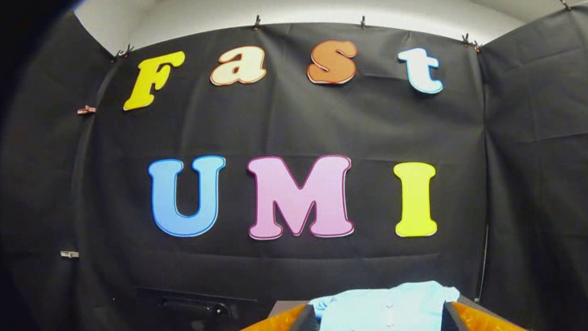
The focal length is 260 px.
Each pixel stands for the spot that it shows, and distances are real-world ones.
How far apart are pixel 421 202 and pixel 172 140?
39.30 inches

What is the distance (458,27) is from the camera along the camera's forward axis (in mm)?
1163

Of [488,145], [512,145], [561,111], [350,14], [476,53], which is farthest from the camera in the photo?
[350,14]

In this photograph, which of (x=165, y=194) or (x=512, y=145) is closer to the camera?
(x=512, y=145)

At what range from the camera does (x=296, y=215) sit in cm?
87.4

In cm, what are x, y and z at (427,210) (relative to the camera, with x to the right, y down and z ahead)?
(46.9, 18.1, 83.1)

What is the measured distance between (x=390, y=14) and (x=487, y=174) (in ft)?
3.704

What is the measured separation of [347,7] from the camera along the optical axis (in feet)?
4.022

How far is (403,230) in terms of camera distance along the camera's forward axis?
0.822 metres

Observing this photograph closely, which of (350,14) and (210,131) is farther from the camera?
(350,14)

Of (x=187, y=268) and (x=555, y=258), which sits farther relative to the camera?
(x=187, y=268)

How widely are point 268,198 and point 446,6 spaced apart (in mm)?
1803

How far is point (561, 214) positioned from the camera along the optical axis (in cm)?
45.7

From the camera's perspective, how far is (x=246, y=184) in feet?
3.006

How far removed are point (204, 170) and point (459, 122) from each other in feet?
3.296

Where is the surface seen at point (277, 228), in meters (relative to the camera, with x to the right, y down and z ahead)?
(-0.063, 0.238, 0.870)

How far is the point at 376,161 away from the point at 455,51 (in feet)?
2.577

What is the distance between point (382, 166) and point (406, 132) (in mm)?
189

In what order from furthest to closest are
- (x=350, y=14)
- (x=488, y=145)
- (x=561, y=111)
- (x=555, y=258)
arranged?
(x=350, y=14) → (x=488, y=145) → (x=561, y=111) → (x=555, y=258)

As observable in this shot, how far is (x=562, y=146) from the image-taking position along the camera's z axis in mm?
485

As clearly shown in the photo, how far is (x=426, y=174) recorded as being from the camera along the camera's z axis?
86.4cm

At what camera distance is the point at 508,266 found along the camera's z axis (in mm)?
623

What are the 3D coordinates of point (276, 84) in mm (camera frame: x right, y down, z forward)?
(-88, -368, 1021)
